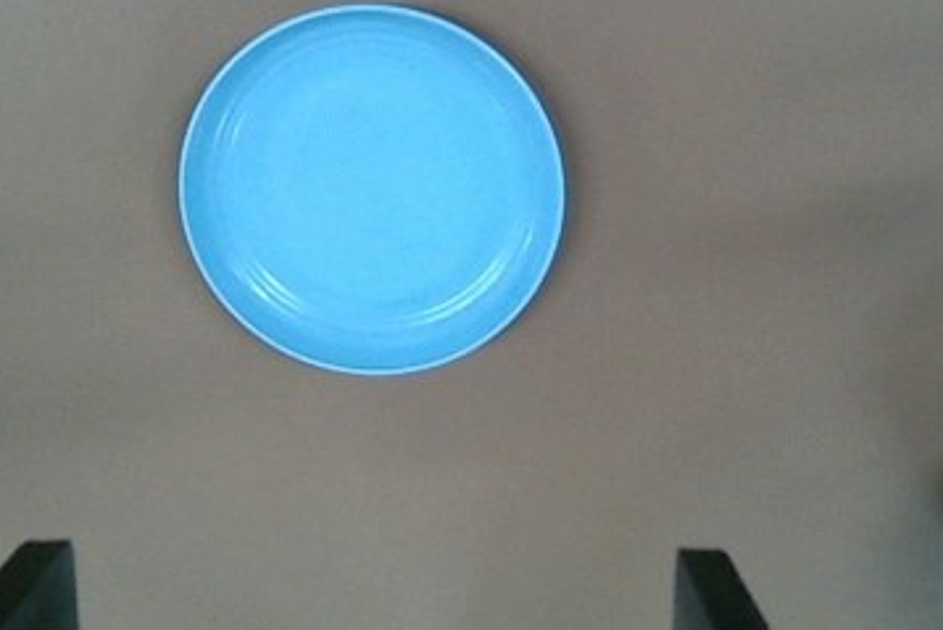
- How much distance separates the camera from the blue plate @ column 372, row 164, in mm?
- It's 538mm away.
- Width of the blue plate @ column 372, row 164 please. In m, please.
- 0.199m or so.
